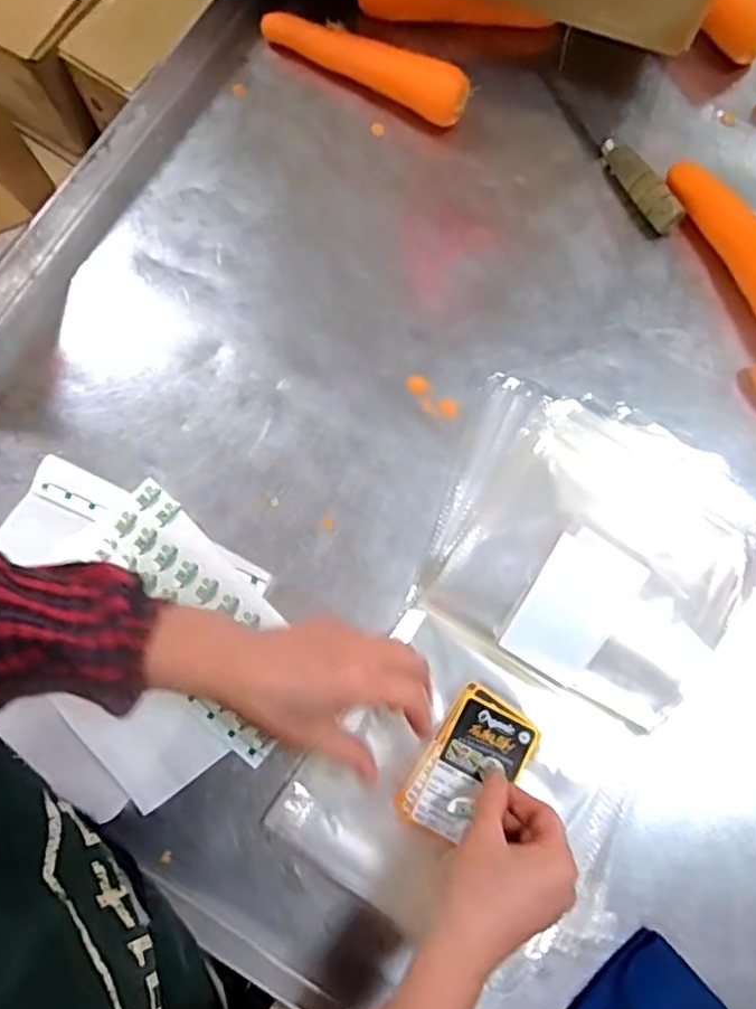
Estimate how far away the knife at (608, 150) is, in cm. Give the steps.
Edge pixels: (542, 68), (672, 230)
True size parallel to the image plane ≈ 18.5 cm
Size in pixels = √((672 - 542)² + (230 - 68)²) = 208 px
Focal length ≈ 680 px
Distance = focal length · true size / size in pixels = 680 · 18.5 / 208 = 60.5 cm
